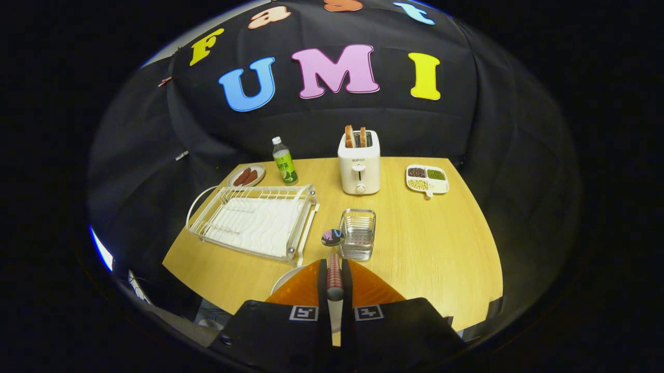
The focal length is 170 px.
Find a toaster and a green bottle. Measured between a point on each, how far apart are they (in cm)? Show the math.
Toaster: pixel (359, 161), depth: about 45.5 cm
Green bottle: pixel (285, 161), depth: about 55.9 cm
Gap across the image: about 24.1 cm
Depth gap = 55.9 - 45.5 = 10.4 cm
Straight-line distance = sqrt(gap across the image^2 + depth gap^2) = sqrt(24.1^2 + 10.4^2) = 26.2 cm
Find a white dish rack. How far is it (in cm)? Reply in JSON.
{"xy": [254, 220], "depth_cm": 49.9}
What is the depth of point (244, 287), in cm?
32.0
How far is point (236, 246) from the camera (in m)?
0.380
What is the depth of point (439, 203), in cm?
45.2
